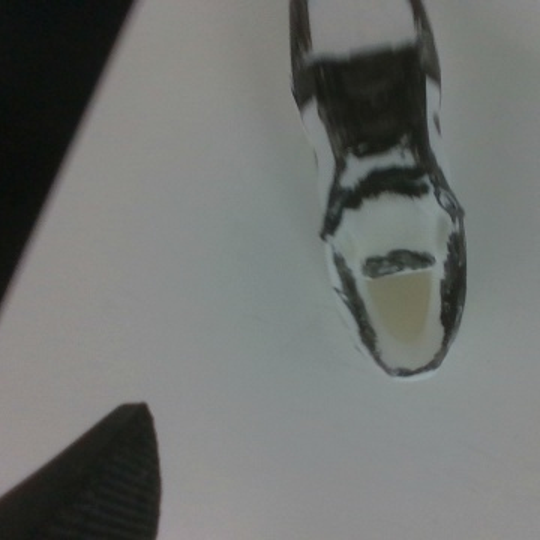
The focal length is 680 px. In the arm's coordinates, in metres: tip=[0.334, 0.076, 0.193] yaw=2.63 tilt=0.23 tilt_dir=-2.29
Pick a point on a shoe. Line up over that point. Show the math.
Shoe: pixel (366, 81)
Going straight down, the gripper lands at: (345, 313)
Error right in the image ≈ 0.010 m
Error up in the image ≈ 0.077 m
Image right, in the arm's axes = (cos(yaw), sin(yaw)) = (cos(2.63), sin(2.63)) = (-0.872, 0.490)
Image up, in the arm's axes = (-sin(yaw), cos(yaw)) = (-0.490, -0.872)
Move = error right × image right + error up × image up = 0.010 × (-0.872, 0.490) + 0.077 × (-0.490, -0.872) = (-0.046, -0.062) m
Goal = tip + move = (0.334, 0.076) + (-0.046, -0.062) = (0.288, 0.014) m
Distance to move = √((-0.046)² + (-0.062)²) = 0.077 m
Lined up before moving (within 0.02 m)? 0.077 ≥ 0.02, so no
